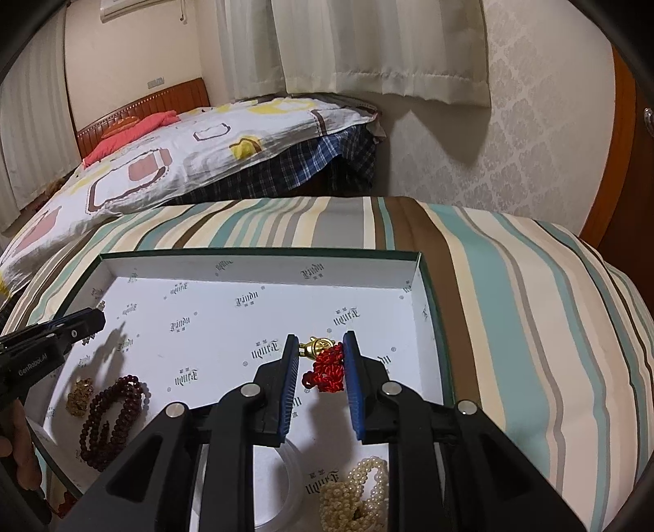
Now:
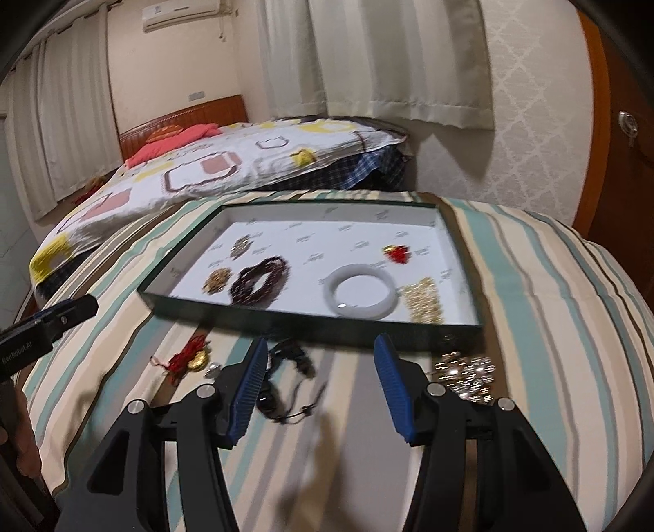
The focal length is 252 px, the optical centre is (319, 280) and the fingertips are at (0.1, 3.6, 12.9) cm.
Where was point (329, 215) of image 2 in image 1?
[225, 272]
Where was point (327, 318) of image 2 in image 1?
out of view
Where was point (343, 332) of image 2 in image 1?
out of view
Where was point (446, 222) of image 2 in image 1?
[430, 283]
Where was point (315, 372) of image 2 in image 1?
out of view
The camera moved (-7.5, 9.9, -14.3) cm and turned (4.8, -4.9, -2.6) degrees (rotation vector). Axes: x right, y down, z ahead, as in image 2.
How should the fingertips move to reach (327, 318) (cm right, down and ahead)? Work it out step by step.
Match in image 1: out of view, so can't triangulate
Depth by eye ≈ 17.4 cm
Right of the camera = (x − centre x) × depth ÷ focal length = (327 − 319) × 17.4 ÷ 252 = 0.6 cm
Down from the camera = (y − centre y) × depth ÷ focal length = (318 − 280) × 17.4 ÷ 252 = 2.6 cm
From the fingertips = (right, down, depth) − fingertips = (0.6, 2.6, 17.4) − (0.1, 3.6, 12.9) = (0.5, -1.0, 4.5) cm
Between the fingers? no
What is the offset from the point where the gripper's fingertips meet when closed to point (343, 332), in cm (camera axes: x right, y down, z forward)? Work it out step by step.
Match in image 1: out of view, so can't triangulate
Depth by eye ≈ 18.1 cm
Right of the camera = (x − centre x) × depth ÷ focal length = (343 − 319) × 18.1 ÷ 252 = 1.7 cm
Down from the camera = (y − centre y) × depth ÷ focal length = (332 − 280) × 18.1 ÷ 252 = 3.7 cm
From the fingertips = (right, down, depth) − fingertips = (1.7, 3.7, 18.1) − (0.1, 3.6, 12.9) = (1.6, 0.1, 5.2) cm
Between the fingers? no
